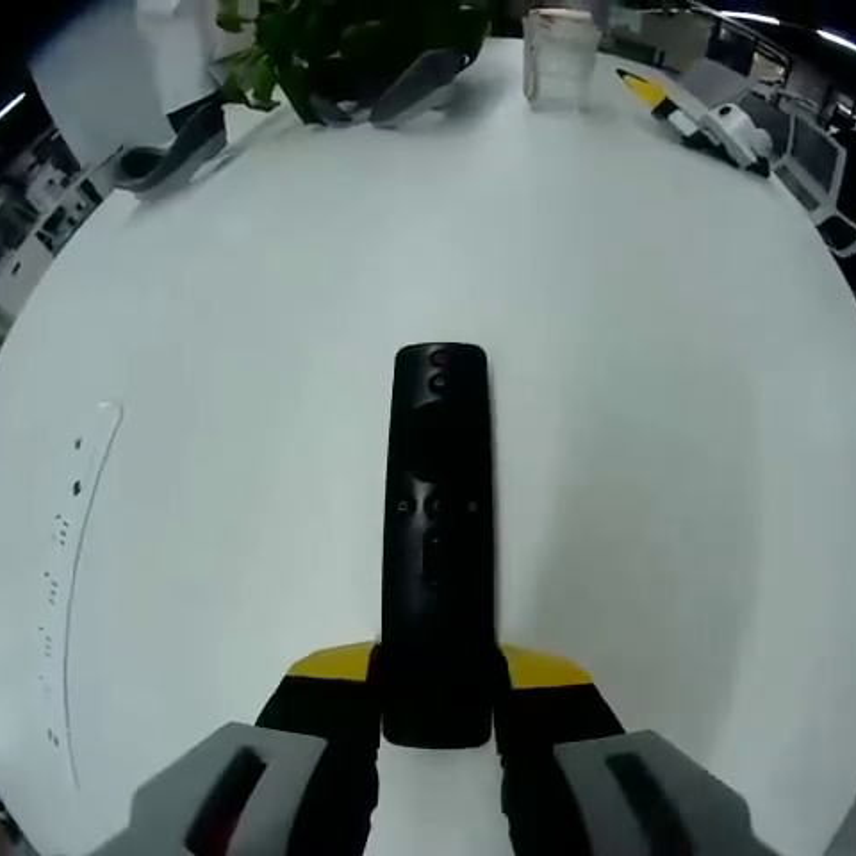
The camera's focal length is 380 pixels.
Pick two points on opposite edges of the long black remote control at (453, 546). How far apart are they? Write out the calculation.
Real size ≈ 3.5 cm
Edges: (384, 546), (494, 546)
Apparent size = 494 - 384 = 110 px
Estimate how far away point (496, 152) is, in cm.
23.0
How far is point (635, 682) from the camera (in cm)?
11.1
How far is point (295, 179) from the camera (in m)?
0.237
